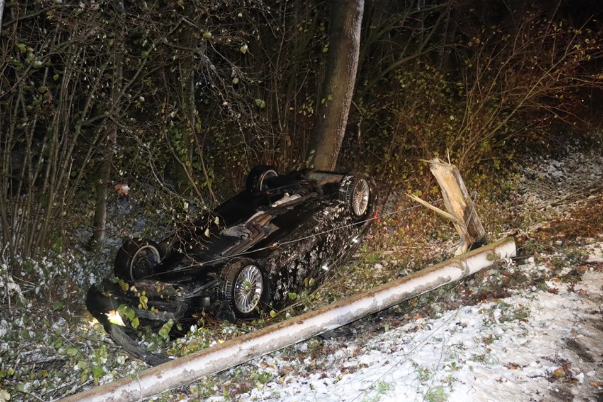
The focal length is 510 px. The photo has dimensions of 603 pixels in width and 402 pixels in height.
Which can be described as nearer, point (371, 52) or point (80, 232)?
point (80, 232)

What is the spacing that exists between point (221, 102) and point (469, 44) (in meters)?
4.80

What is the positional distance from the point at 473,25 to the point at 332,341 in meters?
13.8

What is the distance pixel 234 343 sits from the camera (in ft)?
14.9

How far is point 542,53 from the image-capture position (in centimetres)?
1035

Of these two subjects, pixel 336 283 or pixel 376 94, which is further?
pixel 376 94

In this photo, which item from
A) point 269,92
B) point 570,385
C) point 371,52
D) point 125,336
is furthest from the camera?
point 371,52

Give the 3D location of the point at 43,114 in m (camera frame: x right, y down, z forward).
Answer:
(-3.43, -1.16, 6.67)

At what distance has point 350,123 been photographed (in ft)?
41.4

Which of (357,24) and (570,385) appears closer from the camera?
(570,385)

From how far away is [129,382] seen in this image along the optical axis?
161 inches

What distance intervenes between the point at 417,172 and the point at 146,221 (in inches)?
230

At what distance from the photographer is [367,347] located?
5.19 m

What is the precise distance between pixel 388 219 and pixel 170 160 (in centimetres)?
442

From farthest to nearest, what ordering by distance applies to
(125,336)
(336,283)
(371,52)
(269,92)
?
(371,52), (269,92), (336,283), (125,336)

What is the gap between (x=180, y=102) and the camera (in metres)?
8.65

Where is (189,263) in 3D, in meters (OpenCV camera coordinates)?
(-1.36, 0.75, 6.10)

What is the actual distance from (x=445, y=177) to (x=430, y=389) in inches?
134

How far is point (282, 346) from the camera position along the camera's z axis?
4.80 metres

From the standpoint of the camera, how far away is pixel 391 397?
409cm

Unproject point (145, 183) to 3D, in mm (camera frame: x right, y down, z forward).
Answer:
(-2214, -250, 7144)

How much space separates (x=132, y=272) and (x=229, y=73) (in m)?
2.98

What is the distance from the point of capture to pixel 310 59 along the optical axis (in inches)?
430
